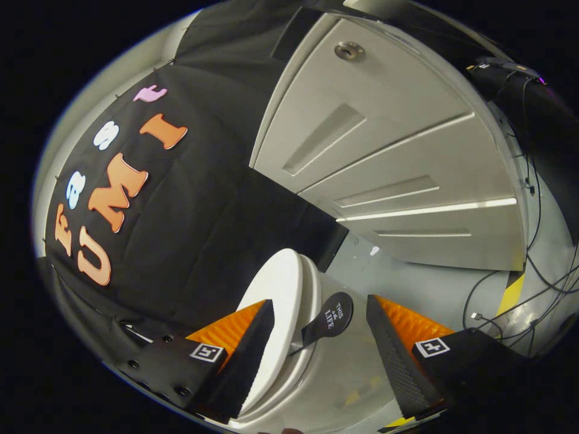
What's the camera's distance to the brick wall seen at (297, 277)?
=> I can't find the brick wall in this picture.
Give a pixel on the smooth grey floor, and its distance along the optical axis in millimetres.
=> (410, 283), 390 millimeters
Can you tell how far the black cloth wall seen at (193, 241) is from the camera?
=> 906 millimeters
